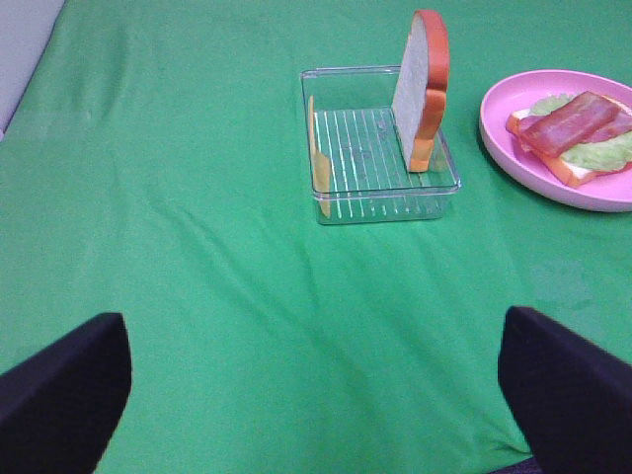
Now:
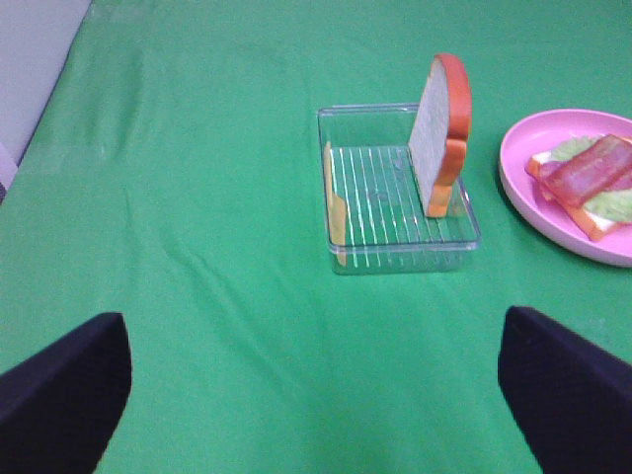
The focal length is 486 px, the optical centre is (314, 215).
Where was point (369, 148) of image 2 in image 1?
[353, 111]
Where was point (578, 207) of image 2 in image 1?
[555, 157]
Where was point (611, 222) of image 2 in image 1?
[588, 171]
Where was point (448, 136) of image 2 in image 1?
[428, 86]
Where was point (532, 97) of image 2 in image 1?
[512, 61]
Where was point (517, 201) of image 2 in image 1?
[497, 154]
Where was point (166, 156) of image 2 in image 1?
[152, 120]
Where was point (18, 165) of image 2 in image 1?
[4, 132]
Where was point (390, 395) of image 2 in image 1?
[374, 332]
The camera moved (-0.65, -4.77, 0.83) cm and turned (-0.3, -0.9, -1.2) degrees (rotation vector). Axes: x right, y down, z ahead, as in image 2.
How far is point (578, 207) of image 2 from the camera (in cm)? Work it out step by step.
Match in image 1: (555, 157)
Lens distortion: small
Without the rotation = (555, 157) rotated by (0.3, 0.9, 1.2) degrees = (566, 159)
Parallax in y = 159 - 207 = -48 px
Pixels from centre = 159 - 215 = -56 px
Depth = (focal length × move down - pixels from centre × move ahead) / parallax = (486 × (-4.77) - (-56) × 0.83) / (-48) = (-2318.22 - (-46.48)) / (-48) = -2271.74 / (-48) = 47.3 cm
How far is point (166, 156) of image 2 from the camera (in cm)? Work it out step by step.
Match in image 1: (152, 120)
Lens distortion: small
Without the rotation = (152, 120) rotated by (0.3, 0.9, 1.2) degrees = (162, 115)
Parallax in y = 115 - 156 = -41 px
Pixels from centre = 115 - 215 = -100 px
Depth = (focal length × move down - pixels from centre × move ahead) / parallax = (486 × (-4.77) - (-100) × 0.83) / (-41) = (-2318.22 - (-83)) / (-41) = -2235.22 / (-41) = 54.5 cm
